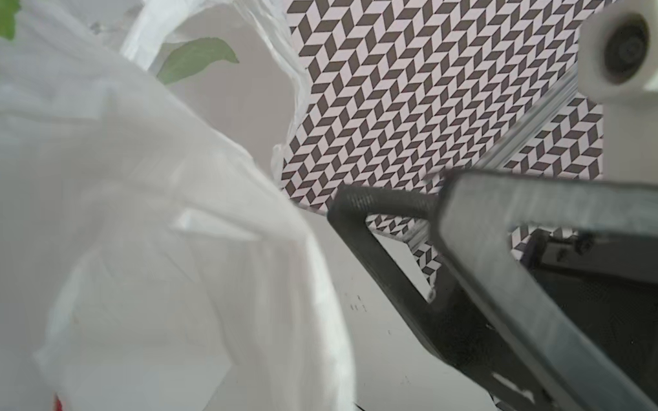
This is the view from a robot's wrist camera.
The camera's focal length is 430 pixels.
What's the distance from my viewpoint to the surface at (348, 162)? Tell me briefly.
It's about 79.4 cm away.
Quick one: depth of the surface at (565, 36)? Tell me briefly.
Estimated at 79.7 cm.
Can you tell how far the surface at (551, 0) is from the camera? Tell me briefly.
It's roughly 70.2 cm from the lens.
Please determine how far apart the surface at (551, 0) and the surface at (548, 123) are. Tell me briefly.
My estimate is 25.1 cm.
